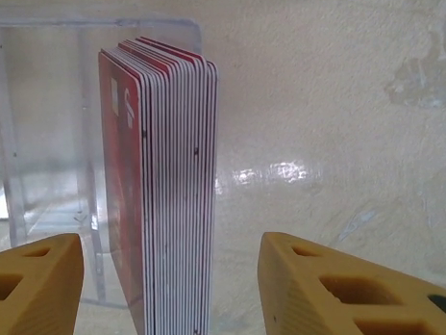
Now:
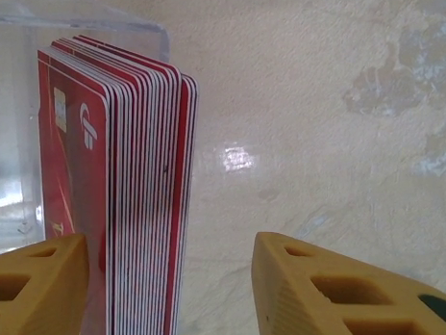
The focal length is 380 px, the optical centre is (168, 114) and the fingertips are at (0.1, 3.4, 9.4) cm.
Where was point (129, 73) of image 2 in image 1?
[162, 63]
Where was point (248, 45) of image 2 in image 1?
[284, 41]
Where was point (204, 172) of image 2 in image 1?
[246, 166]
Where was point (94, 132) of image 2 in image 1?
[135, 113]
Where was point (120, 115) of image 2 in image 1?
[154, 99]
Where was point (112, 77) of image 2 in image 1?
[149, 67]
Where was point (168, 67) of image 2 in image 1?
[196, 57]
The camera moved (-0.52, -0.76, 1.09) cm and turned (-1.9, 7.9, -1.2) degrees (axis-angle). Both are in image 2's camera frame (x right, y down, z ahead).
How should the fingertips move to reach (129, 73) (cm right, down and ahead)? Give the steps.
Same point in image 1: (162, 63)
Lens distortion: small
Without the rotation = (162, 63) rotated by (1.9, -7.9, 1.2) degrees = (110, 49)
Shift in y = 49 - 73 = -24 px
Pixels from centre = 49 - 114 = -65 px
Depth = (focal length * move down - pixels from centre * move ahead) / shift = (380 * (-0.76) - (-65) * 1.09) / (-24) = (-288.8 - (-70.85)) / (-24) = -217.95 / (-24) = 9.1 cm
Right of the camera = (x - centre x) * depth / focal length = (129 - 168) * 9.1 / 380 = -0.9 cm
Down from the camera = (y - centre y) * depth / focal length = (73 - 114) * 9.1 / 380 = -1.0 cm
From the fingertips = (right, down, depth) - fingertips = (-0.9, -1.0, 9.1) - (0.1, 3.4, 9.4) = (-1.0, -4.4, -0.3) cm
Between the fingers? no
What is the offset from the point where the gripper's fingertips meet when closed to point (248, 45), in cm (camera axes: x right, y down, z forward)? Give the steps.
Same point in image 1: (284, 41)
Lens distortion: small
Without the rotation = (284, 41) rotated by (1.9, -7.9, 1.2) degrees = (231, 32)
Shift in x = 231 - 248 = -17 px
Pixels from centre = 231 - 168 = 63 px
Depth = (focal length * move right - pixels from centre * move ahead) / shift = (380 * (-0.52) - 63 * 1.09) / (-17) = (-197.6 - 68.67) / (-17) = -266.27 / (-17) = 15.7 cm
Right of the camera = (x - centre x) * depth / focal length = (248 - 168) * 15.7 / 380 = 3.3 cm
Down from the camera = (y - centre y) * depth / focal length = (45 - 114) * 15.7 / 380 = -2.9 cm
From the fingertips = (right, down, depth) - fingertips = (3.3, -2.9, 15.7) - (0.1, 3.4, 9.4) = (3.2, -6.3, 6.3) cm
Between the fingers? no
